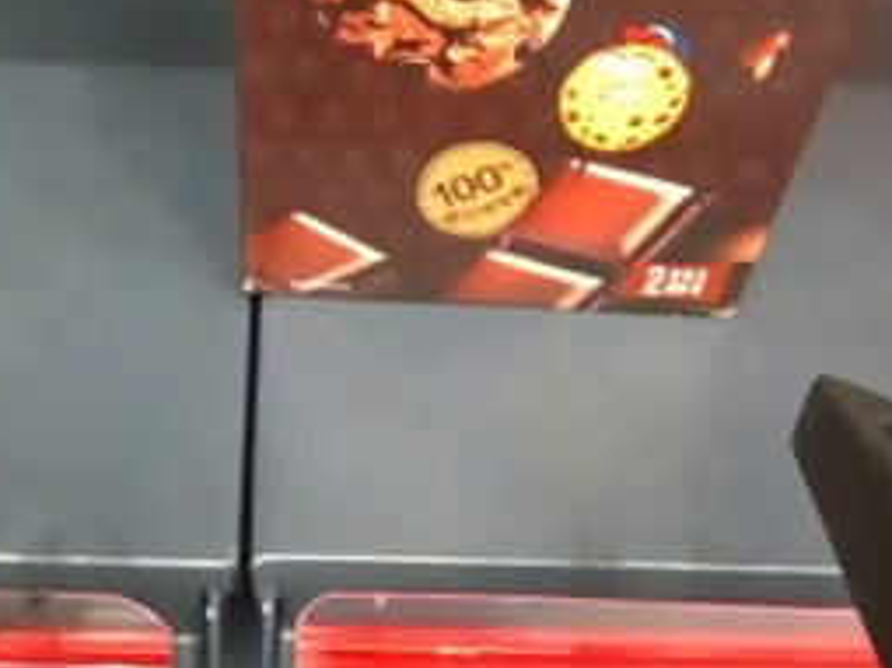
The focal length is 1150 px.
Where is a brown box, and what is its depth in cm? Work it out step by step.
Location: (575, 43)
Edges: (239, 64), (837, 64)
Span in the image = 837 - 239 = 598 px
Real span ~ 9.3 cm
Depth = focal length * real span / span in the image = 1150 * 9.3 / 598 = 17.9 cm
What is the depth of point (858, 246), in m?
0.23
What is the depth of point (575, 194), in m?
0.20
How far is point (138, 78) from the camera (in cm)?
26.1
